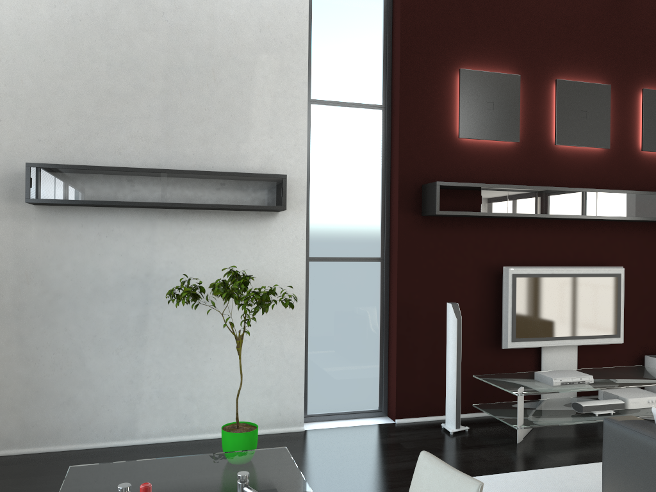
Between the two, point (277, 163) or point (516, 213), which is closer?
point (277, 163)

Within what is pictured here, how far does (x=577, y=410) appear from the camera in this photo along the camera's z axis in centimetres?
529

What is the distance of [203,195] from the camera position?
4618 mm

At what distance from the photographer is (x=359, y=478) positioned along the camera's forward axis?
412 centimetres

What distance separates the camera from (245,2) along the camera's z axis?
5.01 metres

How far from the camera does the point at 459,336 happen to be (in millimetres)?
5171

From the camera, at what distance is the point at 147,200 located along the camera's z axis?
14.8 ft

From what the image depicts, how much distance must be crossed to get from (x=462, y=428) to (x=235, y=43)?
4002 millimetres

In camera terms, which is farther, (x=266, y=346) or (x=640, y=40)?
(x=640, y=40)

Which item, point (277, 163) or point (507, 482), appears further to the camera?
point (277, 163)

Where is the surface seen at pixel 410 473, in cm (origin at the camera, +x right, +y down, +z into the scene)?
(62, 169, 421)

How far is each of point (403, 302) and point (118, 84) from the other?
10.5 feet

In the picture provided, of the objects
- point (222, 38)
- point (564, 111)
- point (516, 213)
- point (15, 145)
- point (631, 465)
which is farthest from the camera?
point (564, 111)

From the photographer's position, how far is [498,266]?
225 inches

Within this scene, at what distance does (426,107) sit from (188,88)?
2247 millimetres

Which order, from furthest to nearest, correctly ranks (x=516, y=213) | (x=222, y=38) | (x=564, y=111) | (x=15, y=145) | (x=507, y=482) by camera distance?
(x=564, y=111)
(x=516, y=213)
(x=222, y=38)
(x=15, y=145)
(x=507, y=482)

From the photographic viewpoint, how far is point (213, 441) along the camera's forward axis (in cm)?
485

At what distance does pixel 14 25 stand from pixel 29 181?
1306 millimetres

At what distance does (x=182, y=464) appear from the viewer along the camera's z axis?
244 cm

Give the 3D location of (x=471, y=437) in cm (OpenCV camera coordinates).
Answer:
(127, 169, 503)

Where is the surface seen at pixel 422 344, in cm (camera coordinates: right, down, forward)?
(91, 95, 550)

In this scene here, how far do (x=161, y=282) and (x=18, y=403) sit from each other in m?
1.45

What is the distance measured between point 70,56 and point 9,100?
1.94 feet
